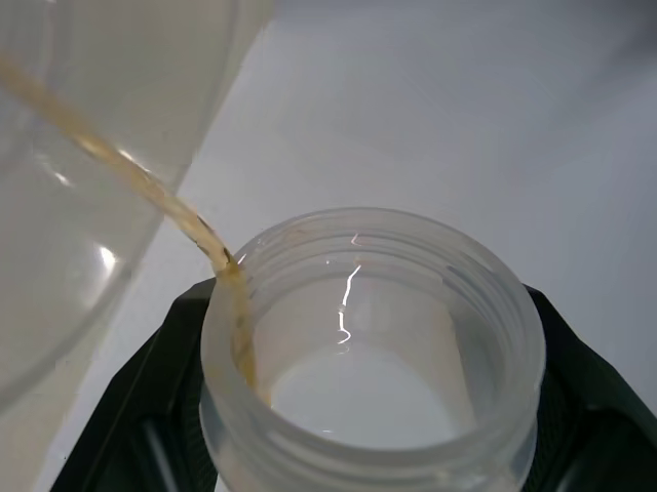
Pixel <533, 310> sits 6.8 centimetres from the camera.
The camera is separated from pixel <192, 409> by 6.4 centimetres.
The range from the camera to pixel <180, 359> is 6.5 centimetres.
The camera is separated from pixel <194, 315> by 7.1 centimetres.
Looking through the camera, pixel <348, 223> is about 8.4 centimetres away.
